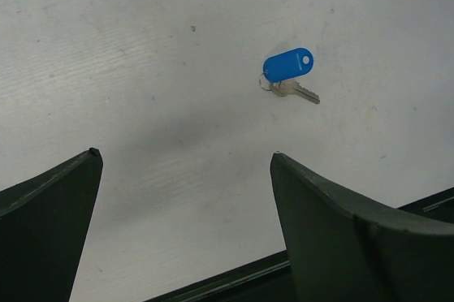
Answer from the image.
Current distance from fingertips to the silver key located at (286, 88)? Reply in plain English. Close to 0.176 m.
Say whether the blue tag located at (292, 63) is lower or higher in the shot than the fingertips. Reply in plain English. The blue tag located at (292, 63) is higher in the shot.
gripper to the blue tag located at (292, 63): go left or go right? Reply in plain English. Easy: right.
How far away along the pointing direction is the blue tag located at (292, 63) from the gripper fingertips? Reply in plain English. About 0.123 m, forward only.
